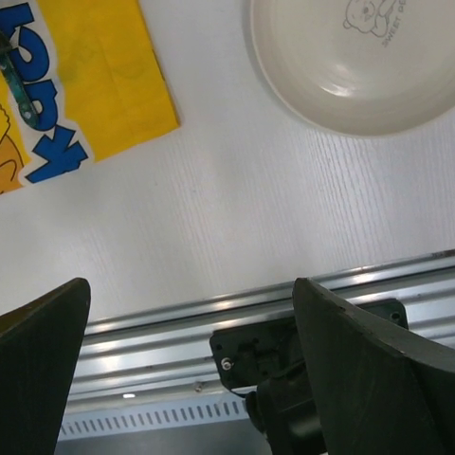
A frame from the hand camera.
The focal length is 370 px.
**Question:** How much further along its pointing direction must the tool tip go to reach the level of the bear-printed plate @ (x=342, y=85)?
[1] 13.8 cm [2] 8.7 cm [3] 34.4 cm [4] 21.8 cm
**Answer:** 4

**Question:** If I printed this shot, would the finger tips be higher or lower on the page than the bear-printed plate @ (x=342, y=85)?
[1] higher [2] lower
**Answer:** 2

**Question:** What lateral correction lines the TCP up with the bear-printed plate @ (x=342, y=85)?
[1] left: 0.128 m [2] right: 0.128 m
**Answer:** 2

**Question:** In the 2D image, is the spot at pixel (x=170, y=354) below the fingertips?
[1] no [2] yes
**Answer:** 2

